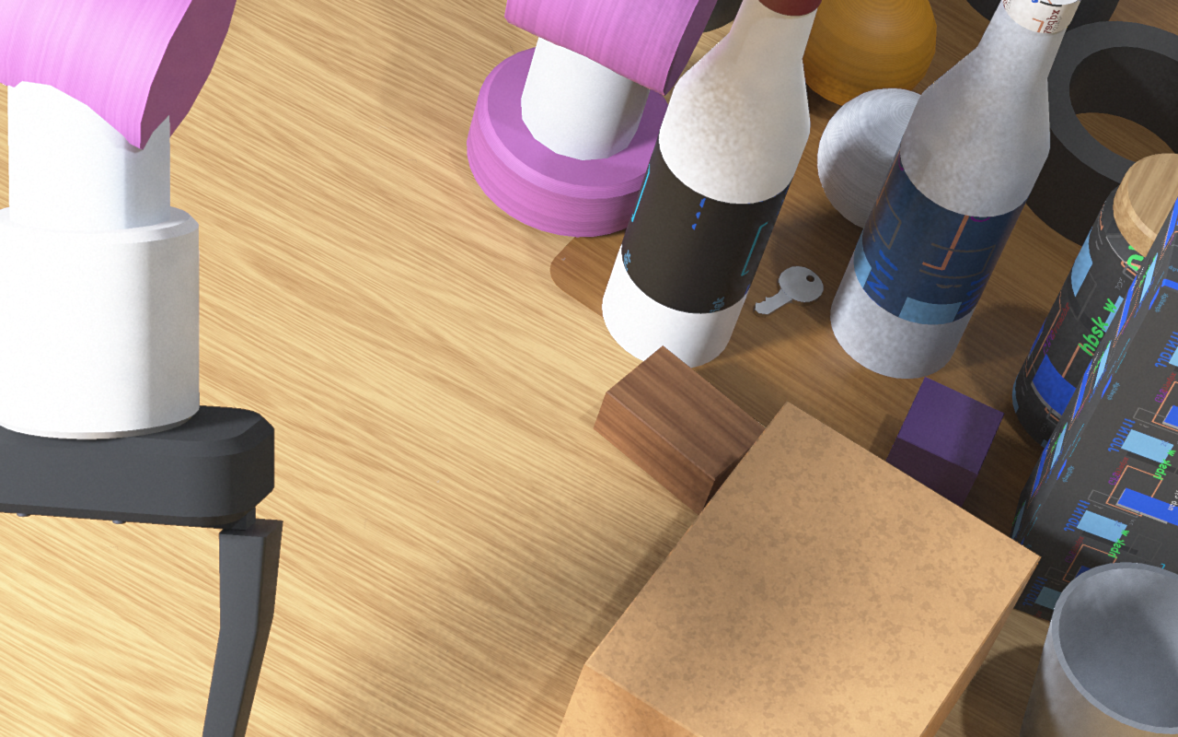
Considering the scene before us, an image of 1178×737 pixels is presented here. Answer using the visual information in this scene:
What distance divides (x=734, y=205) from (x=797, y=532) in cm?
14.7

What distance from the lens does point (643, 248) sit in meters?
1.473

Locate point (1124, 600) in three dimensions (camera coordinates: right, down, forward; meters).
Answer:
(0.222, 0.096, 1.411)

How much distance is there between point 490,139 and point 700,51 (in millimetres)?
154

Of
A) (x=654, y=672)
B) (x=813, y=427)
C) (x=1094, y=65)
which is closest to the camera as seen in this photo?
(x=654, y=672)

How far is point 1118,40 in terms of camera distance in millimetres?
1635

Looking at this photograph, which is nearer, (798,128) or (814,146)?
(798,128)

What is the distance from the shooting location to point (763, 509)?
137.8 cm

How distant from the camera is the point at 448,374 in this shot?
1.489m

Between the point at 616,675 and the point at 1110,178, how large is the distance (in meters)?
0.407

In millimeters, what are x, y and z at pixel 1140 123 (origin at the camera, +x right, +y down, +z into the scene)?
(271, -120, 1672)

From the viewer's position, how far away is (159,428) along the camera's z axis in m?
1.145

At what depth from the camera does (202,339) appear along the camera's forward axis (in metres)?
1.473

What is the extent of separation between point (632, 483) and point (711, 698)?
0.178 meters

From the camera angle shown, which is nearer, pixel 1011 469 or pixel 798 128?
pixel 798 128

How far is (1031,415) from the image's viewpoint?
152.3cm

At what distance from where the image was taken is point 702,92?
4.610 ft
